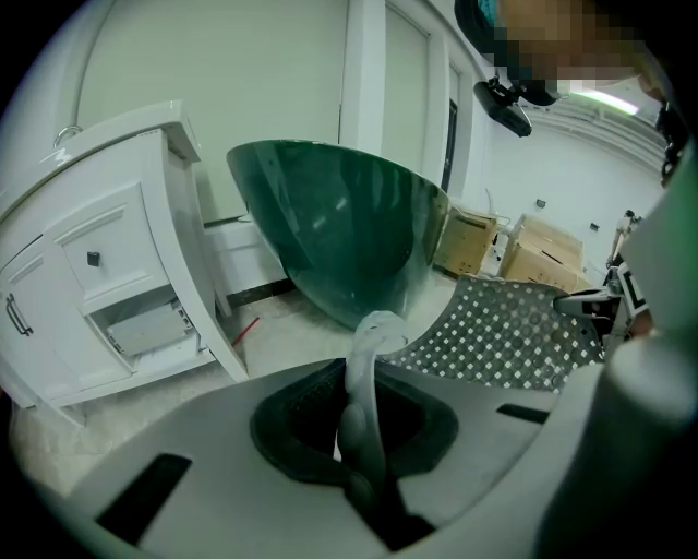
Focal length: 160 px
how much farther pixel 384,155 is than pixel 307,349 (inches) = 28.7
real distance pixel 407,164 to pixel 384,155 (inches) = 13.5
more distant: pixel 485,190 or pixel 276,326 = pixel 485,190
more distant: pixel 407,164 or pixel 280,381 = pixel 407,164
